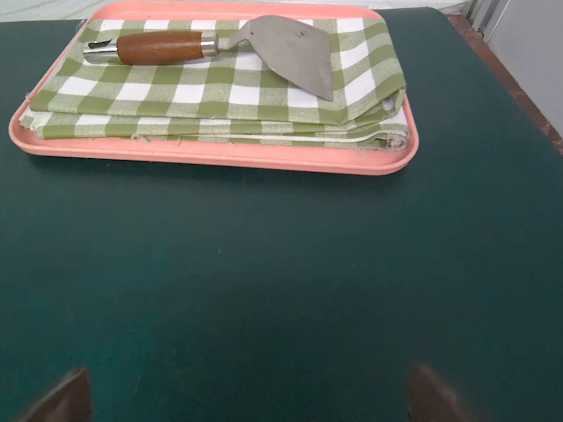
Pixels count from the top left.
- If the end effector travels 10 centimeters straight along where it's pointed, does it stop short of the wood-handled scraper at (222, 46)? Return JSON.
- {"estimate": true}
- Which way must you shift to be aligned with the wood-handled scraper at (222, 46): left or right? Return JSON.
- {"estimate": "left"}
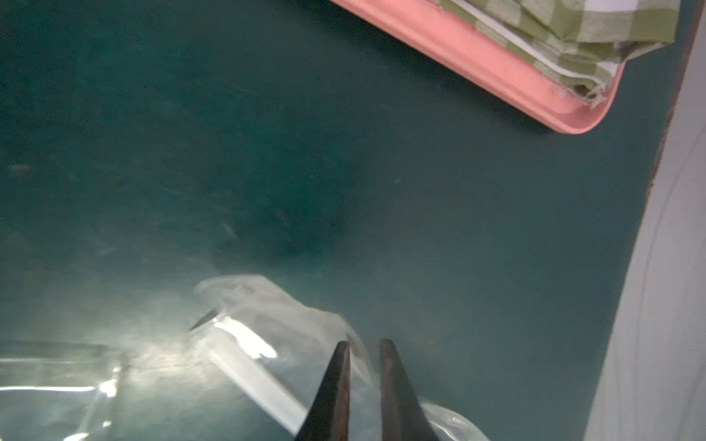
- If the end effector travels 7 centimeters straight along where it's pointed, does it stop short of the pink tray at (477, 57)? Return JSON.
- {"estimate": true}
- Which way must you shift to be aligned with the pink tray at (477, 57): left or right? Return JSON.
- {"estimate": "right"}
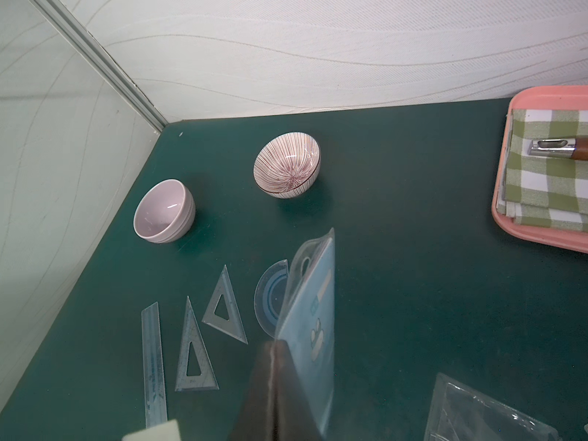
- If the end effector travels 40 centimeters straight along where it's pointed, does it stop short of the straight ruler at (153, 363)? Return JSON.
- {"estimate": false}
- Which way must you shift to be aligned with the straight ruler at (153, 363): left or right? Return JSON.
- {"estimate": "left"}
